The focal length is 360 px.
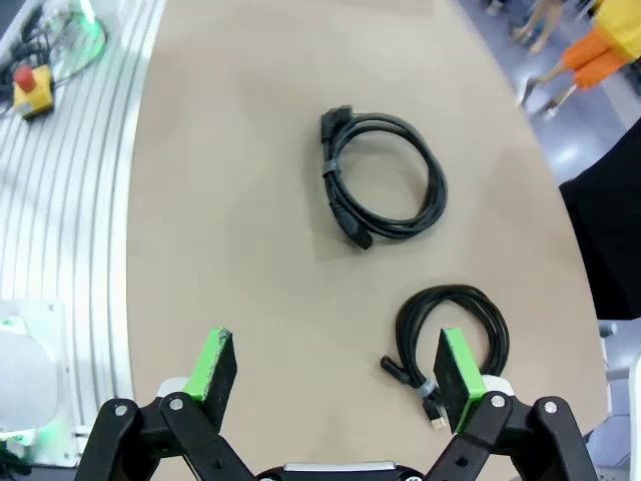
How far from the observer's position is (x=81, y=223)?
1.536 ft

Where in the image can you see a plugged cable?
(331,165)

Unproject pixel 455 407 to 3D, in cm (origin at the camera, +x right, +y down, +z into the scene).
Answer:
(4.5, 5.3, 10.8)

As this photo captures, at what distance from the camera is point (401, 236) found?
38.3cm

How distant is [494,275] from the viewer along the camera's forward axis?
0.407 m

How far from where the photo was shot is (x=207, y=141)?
391mm

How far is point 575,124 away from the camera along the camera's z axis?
206.6 cm

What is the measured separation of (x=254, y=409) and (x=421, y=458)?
17.7cm

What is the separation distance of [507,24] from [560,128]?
1.157m

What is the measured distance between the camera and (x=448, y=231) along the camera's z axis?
41.3 centimetres

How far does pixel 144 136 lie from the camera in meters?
0.378

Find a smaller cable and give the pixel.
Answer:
[451,293]

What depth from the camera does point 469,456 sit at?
0.241ft

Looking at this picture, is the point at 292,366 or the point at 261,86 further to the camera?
the point at 261,86

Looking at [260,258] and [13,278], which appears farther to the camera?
[13,278]

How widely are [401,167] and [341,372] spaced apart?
0.820 feet

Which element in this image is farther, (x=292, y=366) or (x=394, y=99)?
(x=394, y=99)

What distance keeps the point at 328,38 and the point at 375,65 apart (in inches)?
3.39

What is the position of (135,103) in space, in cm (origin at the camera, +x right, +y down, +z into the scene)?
(-33.5, -26.3, 55.7)
